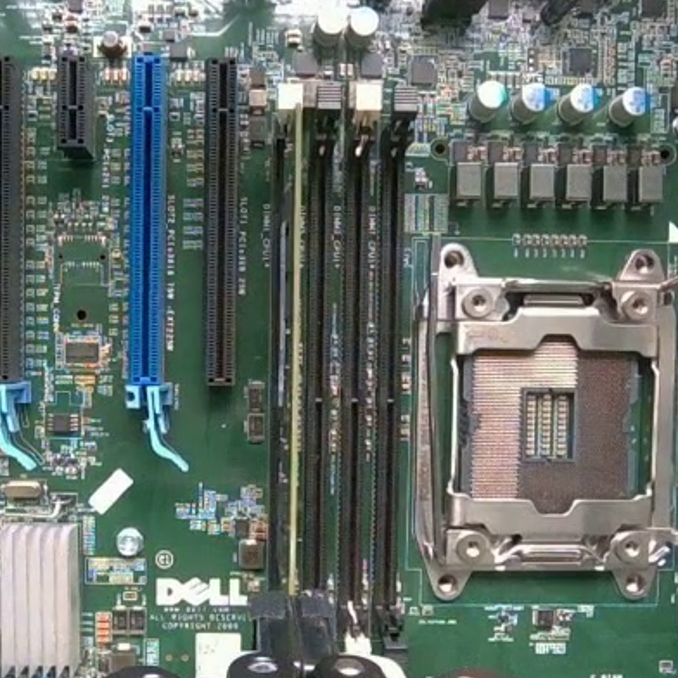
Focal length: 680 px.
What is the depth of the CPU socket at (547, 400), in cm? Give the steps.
Actual size ≈ 8.4 cm
Endpoints: (547, 281), (547, 571)
Apparent size = 571 - 281 = 290 px
Distance from the camera = focal length · actual size / apparent size = 680 · 8.4 / 290 = 19.7 cm
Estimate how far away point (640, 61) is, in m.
0.198
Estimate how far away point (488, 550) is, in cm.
19.6
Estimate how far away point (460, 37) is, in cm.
19.7
